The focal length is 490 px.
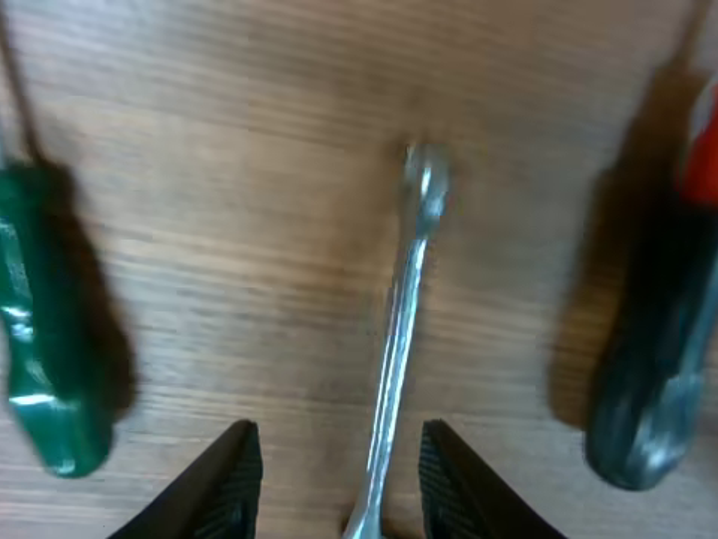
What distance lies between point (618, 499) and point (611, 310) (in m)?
0.070

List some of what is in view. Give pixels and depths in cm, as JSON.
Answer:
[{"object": "green screwdriver", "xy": [38, 337], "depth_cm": 9.8}, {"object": "thin silver wrench", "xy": [400, 300], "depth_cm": 11.8}, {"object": "red-and-black screwdriver", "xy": [673, 337], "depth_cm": 10.7}]

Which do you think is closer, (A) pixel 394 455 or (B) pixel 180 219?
(B) pixel 180 219

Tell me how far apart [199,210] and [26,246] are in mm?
34

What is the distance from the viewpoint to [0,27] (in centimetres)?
8.8

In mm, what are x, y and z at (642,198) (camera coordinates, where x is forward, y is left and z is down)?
(113, -65, -16)

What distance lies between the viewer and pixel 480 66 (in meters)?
0.098

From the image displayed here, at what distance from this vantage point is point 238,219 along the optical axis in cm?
10.7

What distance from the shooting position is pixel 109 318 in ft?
0.373

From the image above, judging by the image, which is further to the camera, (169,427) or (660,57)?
(169,427)

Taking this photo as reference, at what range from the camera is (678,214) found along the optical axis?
103mm

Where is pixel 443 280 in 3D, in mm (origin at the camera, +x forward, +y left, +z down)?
(117, -20, 3)

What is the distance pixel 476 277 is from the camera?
117 mm

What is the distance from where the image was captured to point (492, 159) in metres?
0.106

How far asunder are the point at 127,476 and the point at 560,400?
122 mm

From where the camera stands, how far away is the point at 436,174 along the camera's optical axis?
4.03 inches

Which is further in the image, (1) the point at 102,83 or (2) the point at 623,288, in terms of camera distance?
(2) the point at 623,288
